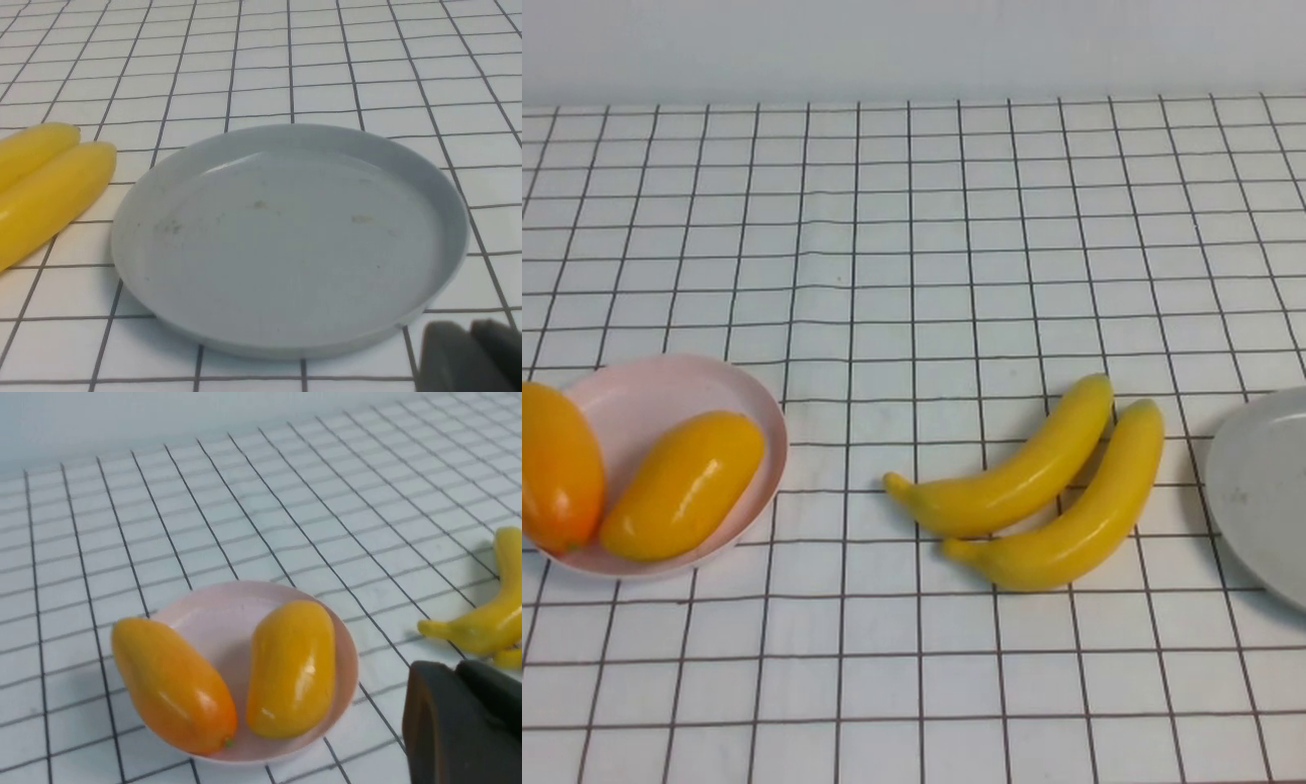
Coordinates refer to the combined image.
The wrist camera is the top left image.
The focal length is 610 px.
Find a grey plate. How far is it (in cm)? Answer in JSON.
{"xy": [288, 242], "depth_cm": 34.9}
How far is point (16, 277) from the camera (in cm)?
35.2
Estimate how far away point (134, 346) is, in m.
0.30
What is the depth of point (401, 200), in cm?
36.7
